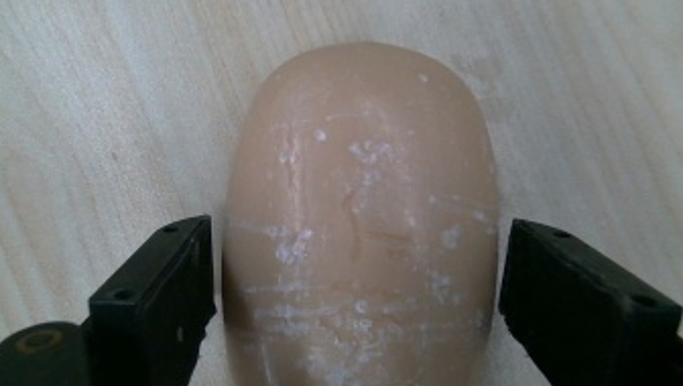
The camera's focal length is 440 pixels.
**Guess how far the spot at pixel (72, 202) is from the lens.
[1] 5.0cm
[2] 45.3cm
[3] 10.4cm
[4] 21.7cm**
[3]

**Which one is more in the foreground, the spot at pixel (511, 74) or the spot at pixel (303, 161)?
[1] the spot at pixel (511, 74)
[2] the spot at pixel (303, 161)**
[2]

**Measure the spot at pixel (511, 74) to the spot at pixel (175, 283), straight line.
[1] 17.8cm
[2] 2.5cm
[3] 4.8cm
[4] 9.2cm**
[4]

